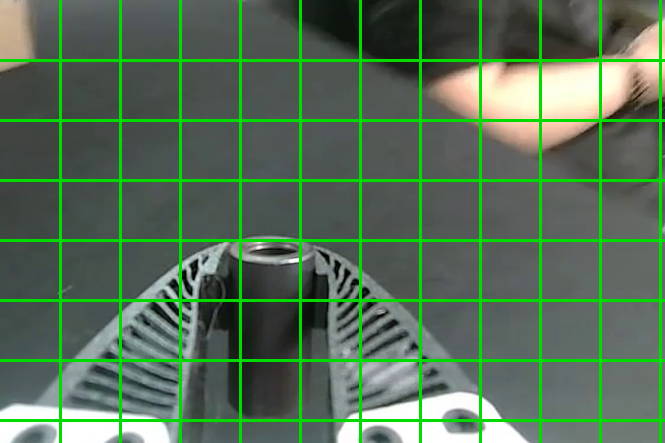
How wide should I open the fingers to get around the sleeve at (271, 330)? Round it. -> 2 cm
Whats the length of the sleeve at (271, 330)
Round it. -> 4 cm
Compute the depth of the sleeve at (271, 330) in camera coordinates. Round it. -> 12 cm
